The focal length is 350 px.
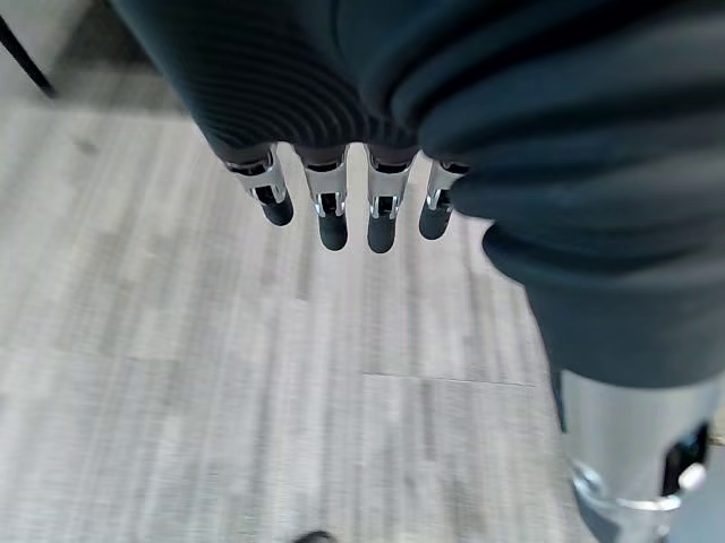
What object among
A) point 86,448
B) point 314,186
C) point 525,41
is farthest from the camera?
point 86,448

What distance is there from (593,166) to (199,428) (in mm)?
559

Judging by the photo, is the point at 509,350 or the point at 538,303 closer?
the point at 538,303

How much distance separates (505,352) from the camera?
558mm

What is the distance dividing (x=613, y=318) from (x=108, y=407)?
613 millimetres

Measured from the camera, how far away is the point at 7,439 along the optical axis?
0.475 metres

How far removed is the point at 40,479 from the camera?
468 mm

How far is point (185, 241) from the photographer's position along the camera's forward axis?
56.4 cm

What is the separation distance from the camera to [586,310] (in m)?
0.062

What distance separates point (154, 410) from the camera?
497 millimetres

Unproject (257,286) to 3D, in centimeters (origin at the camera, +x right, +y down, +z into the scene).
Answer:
(-17.6, -0.8, 55.3)

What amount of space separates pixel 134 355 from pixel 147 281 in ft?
0.369

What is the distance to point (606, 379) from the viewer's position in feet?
0.230

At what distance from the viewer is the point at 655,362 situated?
0.205ft

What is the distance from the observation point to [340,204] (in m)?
0.167

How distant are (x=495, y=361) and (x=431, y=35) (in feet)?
1.826

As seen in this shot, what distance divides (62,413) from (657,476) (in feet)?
2.127

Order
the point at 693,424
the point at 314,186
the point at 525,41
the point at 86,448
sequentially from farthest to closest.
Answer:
the point at 86,448, the point at 314,186, the point at 693,424, the point at 525,41

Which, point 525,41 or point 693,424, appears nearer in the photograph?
point 525,41

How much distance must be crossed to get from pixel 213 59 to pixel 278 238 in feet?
1.740

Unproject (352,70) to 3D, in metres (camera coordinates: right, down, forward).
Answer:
(-0.003, -0.037, 0.060)

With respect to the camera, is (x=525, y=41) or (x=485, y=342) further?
(x=485, y=342)

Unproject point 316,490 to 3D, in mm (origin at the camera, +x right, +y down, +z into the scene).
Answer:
(-74, 272, 488)
